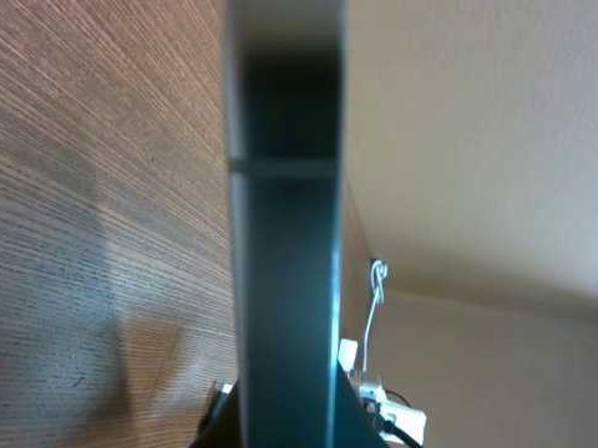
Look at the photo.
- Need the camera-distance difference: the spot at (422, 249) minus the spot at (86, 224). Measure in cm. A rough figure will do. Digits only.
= 64
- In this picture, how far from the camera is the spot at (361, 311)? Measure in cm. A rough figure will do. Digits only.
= 90
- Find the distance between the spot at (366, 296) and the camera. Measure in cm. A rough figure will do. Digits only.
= 94
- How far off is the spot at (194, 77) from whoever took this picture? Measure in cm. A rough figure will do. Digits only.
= 24
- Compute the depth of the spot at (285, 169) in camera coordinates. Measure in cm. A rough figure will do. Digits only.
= 5
